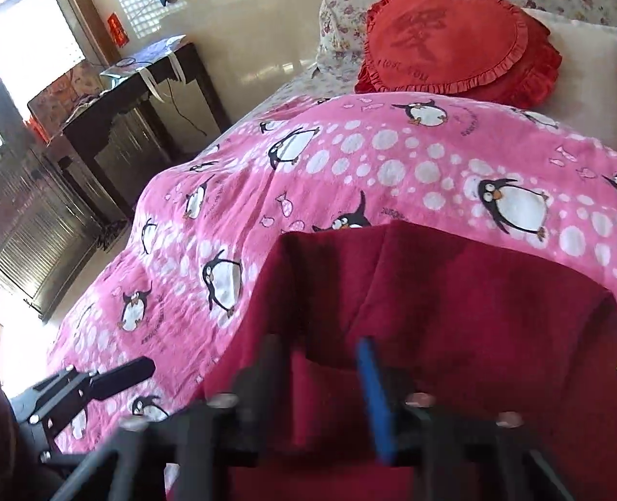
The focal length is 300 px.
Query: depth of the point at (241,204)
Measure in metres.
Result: 0.255 m
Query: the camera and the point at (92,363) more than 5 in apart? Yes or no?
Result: yes
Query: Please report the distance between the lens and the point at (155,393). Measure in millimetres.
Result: 205 mm
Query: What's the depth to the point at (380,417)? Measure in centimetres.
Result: 7.2 cm
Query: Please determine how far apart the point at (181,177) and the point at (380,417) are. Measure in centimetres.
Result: 37.3 cm
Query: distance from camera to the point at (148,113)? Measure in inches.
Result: 74.1 in
